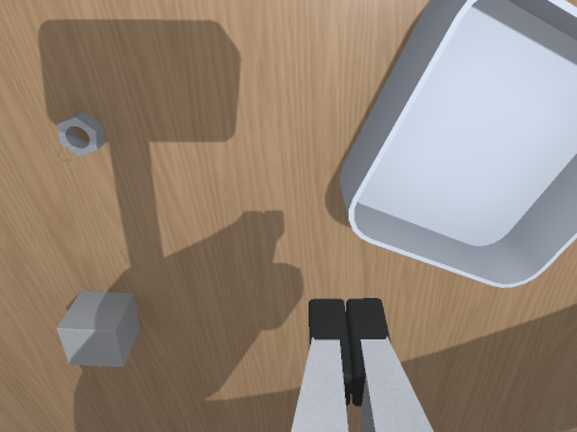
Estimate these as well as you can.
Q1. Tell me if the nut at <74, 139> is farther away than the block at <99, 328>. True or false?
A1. False

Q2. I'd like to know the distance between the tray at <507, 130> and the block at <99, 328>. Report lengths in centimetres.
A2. Close to 28.1 cm.

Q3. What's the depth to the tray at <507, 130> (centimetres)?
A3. Roughly 21.6 cm.

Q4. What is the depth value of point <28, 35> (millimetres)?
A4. 197 mm.

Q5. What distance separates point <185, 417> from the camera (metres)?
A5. Depth: 0.368 m.

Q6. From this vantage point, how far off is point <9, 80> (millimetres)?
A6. About 208 mm from the camera.

